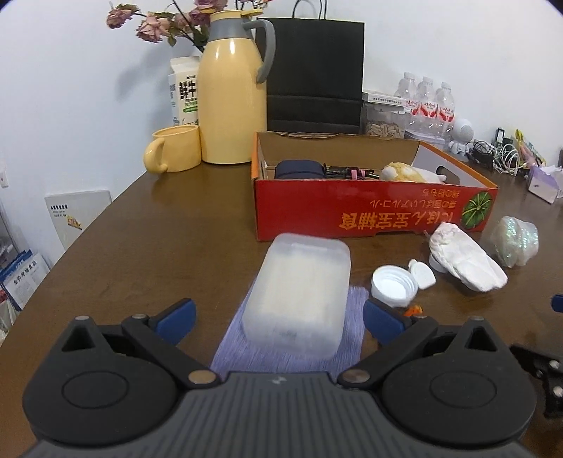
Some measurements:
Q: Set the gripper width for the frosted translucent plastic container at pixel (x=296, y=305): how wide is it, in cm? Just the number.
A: 6.2
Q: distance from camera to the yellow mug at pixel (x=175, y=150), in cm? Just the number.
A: 44.8
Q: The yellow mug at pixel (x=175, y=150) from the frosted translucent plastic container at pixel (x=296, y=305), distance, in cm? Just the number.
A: 40.9
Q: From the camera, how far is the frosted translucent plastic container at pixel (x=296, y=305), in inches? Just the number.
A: 6.2
